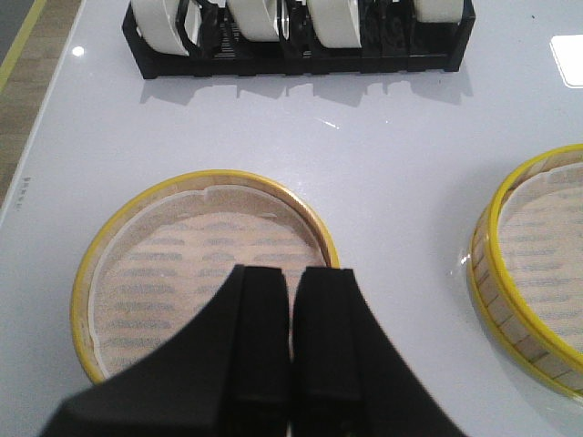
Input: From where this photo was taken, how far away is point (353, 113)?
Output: Roughly 53.4cm from the viewpoint.
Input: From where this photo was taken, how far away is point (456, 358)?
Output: Roughly 38.0cm from the viewpoint.
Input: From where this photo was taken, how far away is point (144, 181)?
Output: Roughly 50.1cm from the viewpoint.
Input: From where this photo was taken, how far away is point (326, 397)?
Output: Roughly 7.2cm from the viewpoint.
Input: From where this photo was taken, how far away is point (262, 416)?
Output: Roughly 7.2cm from the viewpoint.
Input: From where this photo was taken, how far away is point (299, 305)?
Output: Roughly 10.1cm from the viewpoint.
